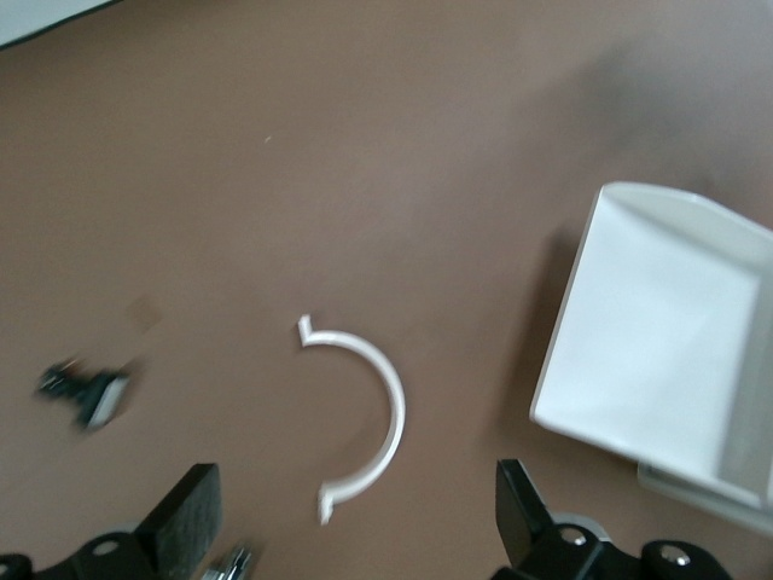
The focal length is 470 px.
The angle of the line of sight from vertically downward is 15 deg.
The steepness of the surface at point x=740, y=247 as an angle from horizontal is 68 deg.
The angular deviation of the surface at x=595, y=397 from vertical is 87 deg.
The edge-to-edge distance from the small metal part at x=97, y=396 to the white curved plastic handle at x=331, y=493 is 16 centimetres.
